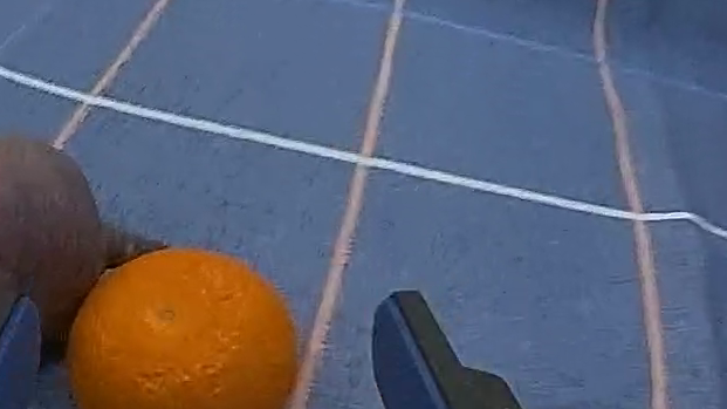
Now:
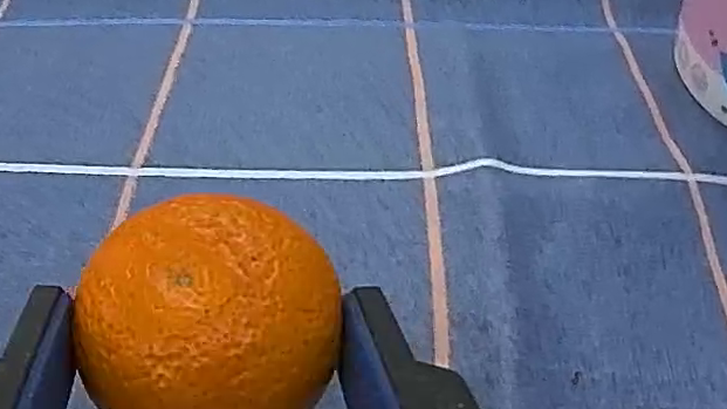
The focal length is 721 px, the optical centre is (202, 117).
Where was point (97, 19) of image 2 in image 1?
out of view
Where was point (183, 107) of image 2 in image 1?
[405, 101]
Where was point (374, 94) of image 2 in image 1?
[582, 127]
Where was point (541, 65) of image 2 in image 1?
[719, 130]
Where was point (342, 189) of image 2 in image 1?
[564, 217]
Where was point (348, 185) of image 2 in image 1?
[569, 214]
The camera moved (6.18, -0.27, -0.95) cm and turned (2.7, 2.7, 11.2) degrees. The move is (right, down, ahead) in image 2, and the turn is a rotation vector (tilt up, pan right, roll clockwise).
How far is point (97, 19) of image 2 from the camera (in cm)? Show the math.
Same point in image 1: out of view, so can't triangulate
Depth by eye ~ 30.2 cm
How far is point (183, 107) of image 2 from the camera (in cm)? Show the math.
Same point in image 1: (405, 101)
Lens distortion: small
Corrected for the turn = (405, 101) rotated by (-2.7, -2.7, -11.2) degrees = (365, 99)
Shift in x = 365 - 183 = 182 px
Pixels from centre = 365 - 202 = 163 px
Depth = (focal length * move right - pixels from centre * move ahead) / shift = (721 * 6.18 - 163 * (-0.95)) / 182 = (4455.78 - (-154.85)) / 182 = 4610.63 / 182 = 25.3 cm
